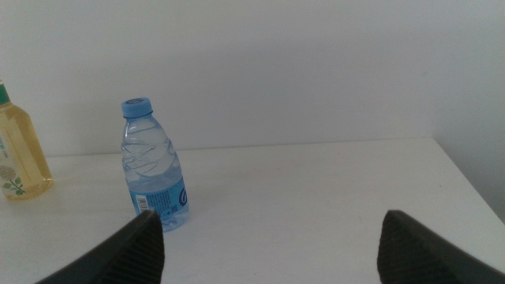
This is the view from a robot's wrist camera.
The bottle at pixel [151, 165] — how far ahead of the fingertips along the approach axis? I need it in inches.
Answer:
10.7 in
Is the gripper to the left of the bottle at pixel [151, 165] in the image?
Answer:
no
